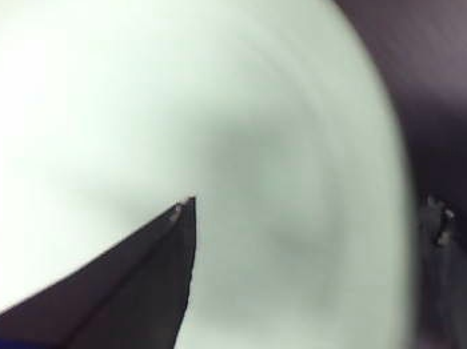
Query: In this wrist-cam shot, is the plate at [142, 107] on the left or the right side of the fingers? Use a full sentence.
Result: In this image, the plate at [142, 107] sits on the gripper's left.
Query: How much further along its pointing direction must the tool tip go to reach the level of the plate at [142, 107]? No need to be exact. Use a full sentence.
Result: For the fingertips to be even with the plate at [142, 107], the arm must advance 3 in.
